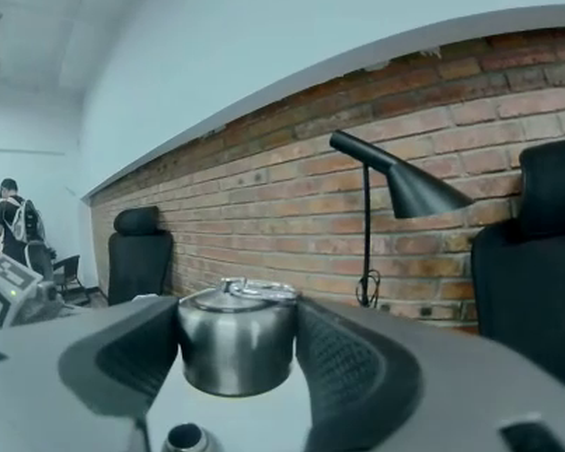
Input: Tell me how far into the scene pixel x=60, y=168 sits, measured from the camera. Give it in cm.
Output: Roughly 195.4 cm.
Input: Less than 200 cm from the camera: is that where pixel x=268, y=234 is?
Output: Yes.
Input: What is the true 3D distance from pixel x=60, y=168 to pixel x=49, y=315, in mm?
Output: Roughly 3557 mm.
